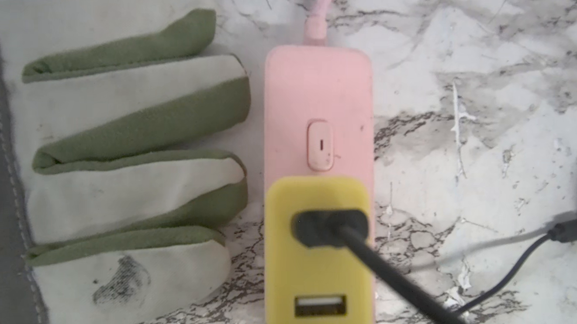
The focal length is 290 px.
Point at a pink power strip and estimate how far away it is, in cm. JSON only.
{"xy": [317, 91], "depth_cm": 11.6}
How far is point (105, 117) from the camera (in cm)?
12.4
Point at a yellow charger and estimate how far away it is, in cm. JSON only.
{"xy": [317, 285], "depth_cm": 6.9}
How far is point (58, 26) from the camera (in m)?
0.126
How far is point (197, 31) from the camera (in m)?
0.129
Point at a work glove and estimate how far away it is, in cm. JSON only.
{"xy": [72, 91], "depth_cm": 12.4}
